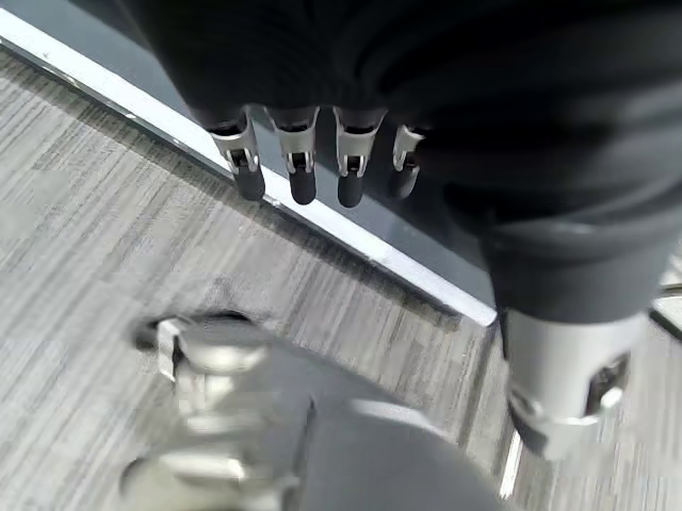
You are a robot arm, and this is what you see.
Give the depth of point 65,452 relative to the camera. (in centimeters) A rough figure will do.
I'd say 49 centimeters.
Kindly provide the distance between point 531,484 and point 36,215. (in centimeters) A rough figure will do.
Around 117 centimeters.
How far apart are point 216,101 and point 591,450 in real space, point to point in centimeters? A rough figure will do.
approx 124 centimeters
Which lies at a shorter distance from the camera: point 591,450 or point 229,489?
The nearer one is point 229,489.
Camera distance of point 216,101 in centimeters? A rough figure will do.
Roughly 8 centimeters.
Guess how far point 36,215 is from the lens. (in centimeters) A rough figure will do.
Somewhere near 54 centimeters.
